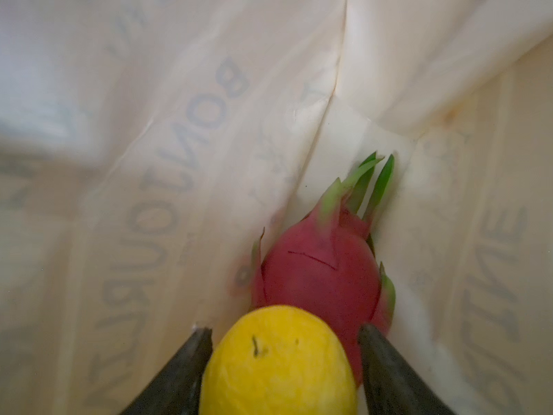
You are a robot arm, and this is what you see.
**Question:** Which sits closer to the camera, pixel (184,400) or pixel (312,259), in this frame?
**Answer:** pixel (184,400)

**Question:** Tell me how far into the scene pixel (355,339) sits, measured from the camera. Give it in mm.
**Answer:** 116

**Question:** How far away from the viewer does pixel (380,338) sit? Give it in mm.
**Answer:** 81

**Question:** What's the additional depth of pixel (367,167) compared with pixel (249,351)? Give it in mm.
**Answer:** 100

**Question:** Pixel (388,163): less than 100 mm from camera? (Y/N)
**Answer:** N.

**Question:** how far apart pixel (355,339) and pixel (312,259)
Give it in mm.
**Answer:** 42

